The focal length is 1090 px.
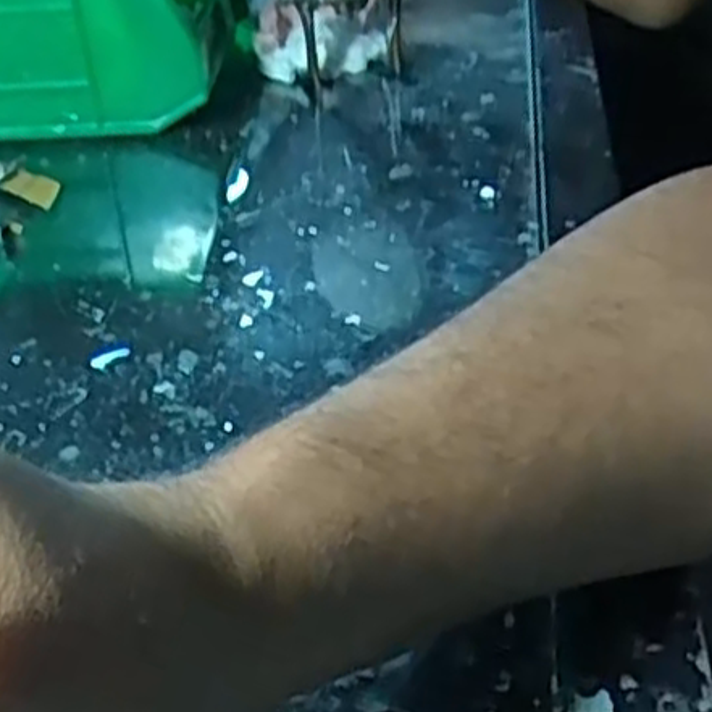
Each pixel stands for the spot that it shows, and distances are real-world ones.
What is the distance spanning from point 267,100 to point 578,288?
0.372m

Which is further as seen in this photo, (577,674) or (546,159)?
(546,159)

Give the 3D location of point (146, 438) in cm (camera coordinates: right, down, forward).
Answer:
(-6.5, 2.5, 33.5)

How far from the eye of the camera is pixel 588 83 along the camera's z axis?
0.553 m

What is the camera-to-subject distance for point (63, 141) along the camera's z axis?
0.524m

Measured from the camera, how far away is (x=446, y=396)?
223 mm

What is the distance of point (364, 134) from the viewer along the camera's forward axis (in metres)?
0.509

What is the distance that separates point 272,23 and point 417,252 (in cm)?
24.6

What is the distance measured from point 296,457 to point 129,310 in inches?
8.18

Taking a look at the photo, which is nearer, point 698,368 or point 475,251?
point 698,368

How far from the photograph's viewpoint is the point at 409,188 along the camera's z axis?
46.1cm

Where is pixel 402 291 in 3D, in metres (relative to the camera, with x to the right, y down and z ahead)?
(0.017, -0.023, 0.393)

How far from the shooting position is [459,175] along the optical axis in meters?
0.468

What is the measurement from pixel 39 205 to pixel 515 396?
0.306 meters

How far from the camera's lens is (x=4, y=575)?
140 mm

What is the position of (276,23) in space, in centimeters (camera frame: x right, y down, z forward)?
(-4.4, -18.5, 59.7)

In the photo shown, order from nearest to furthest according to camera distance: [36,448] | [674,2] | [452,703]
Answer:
[452,703] → [36,448] → [674,2]

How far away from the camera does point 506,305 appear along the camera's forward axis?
0.825ft

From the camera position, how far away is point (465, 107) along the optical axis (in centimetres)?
52.4

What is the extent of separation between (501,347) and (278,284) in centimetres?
17.5

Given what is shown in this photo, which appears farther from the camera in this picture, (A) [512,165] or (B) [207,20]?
(B) [207,20]

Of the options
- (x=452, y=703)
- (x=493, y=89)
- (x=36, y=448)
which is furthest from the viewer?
(x=493, y=89)

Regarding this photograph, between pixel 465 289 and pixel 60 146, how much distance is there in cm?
24.1
